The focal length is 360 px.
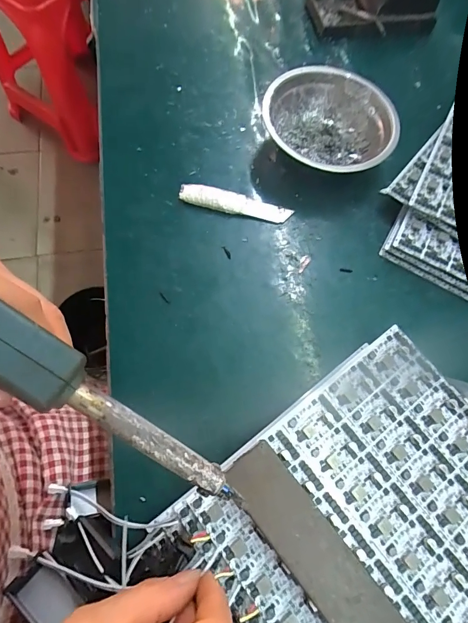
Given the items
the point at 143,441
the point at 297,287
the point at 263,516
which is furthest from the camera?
the point at 297,287

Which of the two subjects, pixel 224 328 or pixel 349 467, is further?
pixel 224 328

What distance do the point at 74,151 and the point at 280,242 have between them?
1090 mm

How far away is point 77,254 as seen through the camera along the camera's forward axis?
1.117 meters

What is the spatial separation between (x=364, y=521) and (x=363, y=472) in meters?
0.029

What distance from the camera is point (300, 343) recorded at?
30.4 centimetres

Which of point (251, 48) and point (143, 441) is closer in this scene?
point (143, 441)

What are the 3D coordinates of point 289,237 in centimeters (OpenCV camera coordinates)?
(5.1, -6.8, 33.8)

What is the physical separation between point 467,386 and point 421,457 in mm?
66

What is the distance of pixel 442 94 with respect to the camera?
1.355ft

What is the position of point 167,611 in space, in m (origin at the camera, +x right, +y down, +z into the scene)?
(-0.033, 0.148, 0.179)

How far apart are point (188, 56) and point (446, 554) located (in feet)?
1.655

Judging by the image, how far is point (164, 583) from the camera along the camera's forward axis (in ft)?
0.614

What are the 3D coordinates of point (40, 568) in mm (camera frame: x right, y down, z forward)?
(-131, 174, 246)

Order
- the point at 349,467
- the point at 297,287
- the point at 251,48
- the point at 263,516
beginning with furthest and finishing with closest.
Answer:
the point at 251,48 → the point at 297,287 → the point at 349,467 → the point at 263,516

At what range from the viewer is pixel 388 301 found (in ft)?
1.061

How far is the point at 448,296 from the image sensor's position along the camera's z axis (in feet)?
1.073

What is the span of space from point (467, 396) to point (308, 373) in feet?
0.378

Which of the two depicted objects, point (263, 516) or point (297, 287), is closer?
point (263, 516)

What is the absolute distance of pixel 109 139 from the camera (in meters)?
0.356

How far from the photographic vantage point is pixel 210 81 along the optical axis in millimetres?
395

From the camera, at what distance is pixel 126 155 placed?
0.353m

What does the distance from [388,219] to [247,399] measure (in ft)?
0.720
